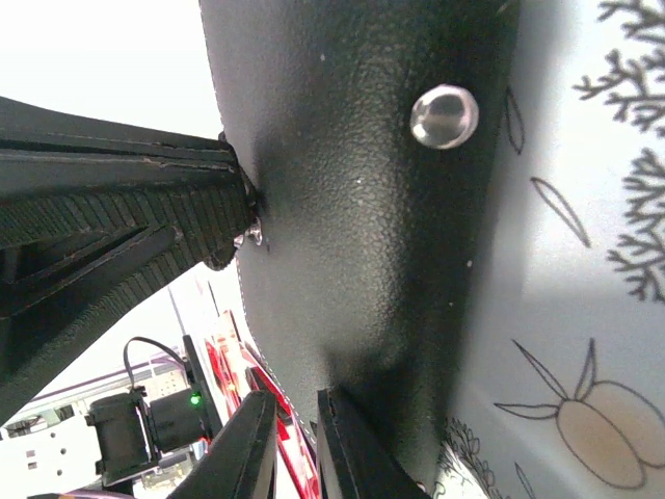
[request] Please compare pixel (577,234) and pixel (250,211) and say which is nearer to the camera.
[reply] Pixel (577,234).
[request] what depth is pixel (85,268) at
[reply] About 9.4 cm.
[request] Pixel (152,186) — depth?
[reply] About 7.5 cm.
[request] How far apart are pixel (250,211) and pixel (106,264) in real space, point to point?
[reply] About 3.3 cm.
